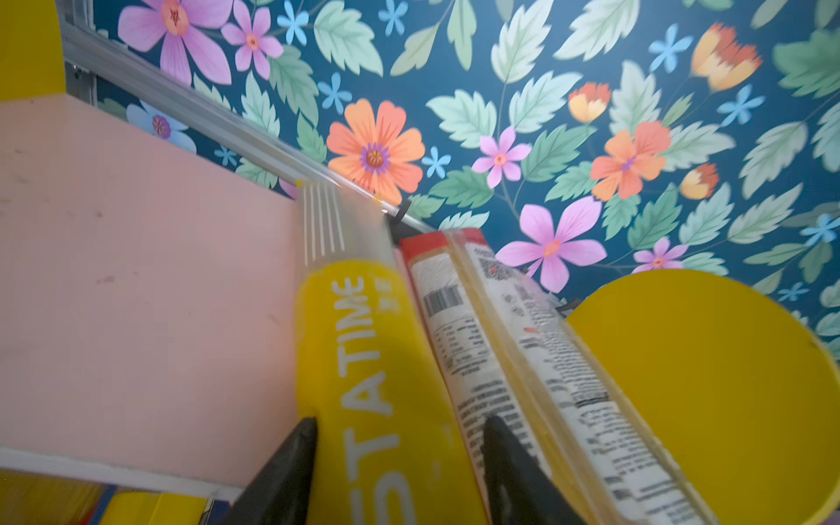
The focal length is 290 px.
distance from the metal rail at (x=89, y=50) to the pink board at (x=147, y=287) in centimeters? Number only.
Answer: 35.4
